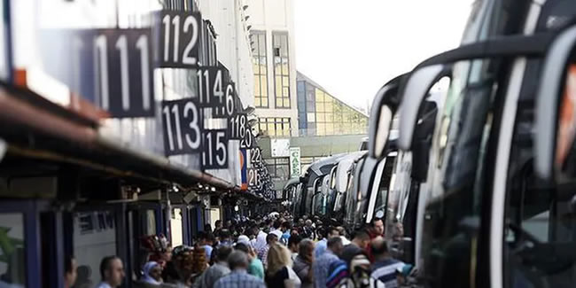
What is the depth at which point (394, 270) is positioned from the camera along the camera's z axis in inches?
362

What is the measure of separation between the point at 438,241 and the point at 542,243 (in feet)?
2.34

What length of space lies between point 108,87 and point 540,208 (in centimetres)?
292

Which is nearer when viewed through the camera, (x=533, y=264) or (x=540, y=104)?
(x=540, y=104)

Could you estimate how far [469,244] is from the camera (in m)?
6.36

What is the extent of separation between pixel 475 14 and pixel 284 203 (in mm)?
68013

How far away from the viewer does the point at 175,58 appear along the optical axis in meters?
10.0

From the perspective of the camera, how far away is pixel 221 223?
1133 inches

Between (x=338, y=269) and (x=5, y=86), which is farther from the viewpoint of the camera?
(x=338, y=269)

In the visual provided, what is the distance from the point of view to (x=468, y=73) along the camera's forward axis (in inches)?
267

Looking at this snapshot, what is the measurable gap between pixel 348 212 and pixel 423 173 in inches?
614

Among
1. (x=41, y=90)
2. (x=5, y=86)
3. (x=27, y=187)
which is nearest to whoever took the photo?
(x=5, y=86)

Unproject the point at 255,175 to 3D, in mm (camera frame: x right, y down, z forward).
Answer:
(-1219, 1203, 40156)

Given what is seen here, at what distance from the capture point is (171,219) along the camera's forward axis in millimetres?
20484

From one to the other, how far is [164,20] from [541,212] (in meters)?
4.65

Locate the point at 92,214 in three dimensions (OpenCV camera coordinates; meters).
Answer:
(-2.12, 0.77, 11.56)

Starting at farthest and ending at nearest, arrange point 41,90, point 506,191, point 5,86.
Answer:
point 506,191 → point 41,90 → point 5,86

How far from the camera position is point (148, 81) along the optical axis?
6.93 meters

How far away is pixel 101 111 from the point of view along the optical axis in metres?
6.45

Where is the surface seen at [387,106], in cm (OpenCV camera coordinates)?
(65, -24, 699)

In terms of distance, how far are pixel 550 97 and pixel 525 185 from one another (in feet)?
7.58

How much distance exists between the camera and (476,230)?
634 centimetres

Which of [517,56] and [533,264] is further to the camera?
[533,264]
